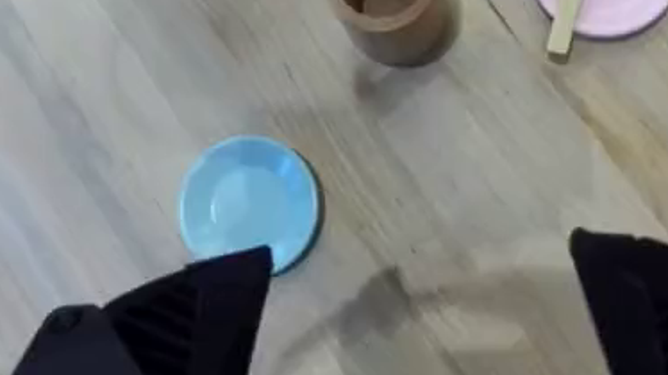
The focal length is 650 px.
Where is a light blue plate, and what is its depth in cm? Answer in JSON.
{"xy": [249, 197], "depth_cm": 36.5}
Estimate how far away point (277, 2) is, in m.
0.376
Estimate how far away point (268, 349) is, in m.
0.359
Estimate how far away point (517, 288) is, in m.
0.347
